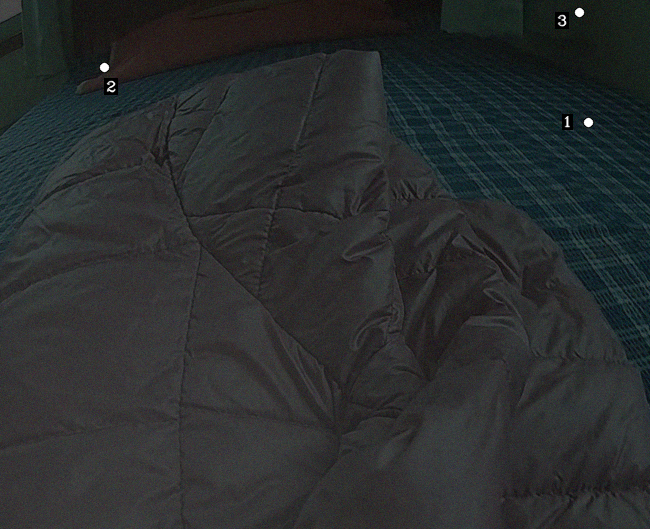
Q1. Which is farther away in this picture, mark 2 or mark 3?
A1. Mark 2 is further away.

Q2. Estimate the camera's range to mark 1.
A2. I'd estimate 53 centimeters.

